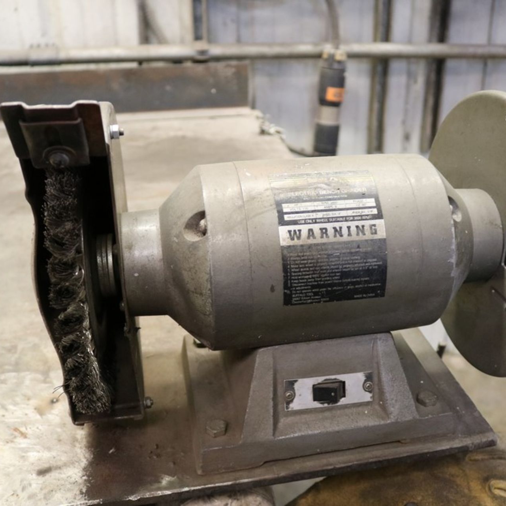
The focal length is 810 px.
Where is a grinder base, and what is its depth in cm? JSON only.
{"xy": [319, 401], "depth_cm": 63.6}
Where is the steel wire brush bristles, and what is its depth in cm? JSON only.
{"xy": [70, 293], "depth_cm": 56.7}
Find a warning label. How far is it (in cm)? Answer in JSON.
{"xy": [330, 236], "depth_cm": 57.4}
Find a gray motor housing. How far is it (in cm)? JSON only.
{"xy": [249, 255], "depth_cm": 56.1}
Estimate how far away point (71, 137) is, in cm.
52.5
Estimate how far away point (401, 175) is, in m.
0.601
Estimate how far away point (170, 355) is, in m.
0.762
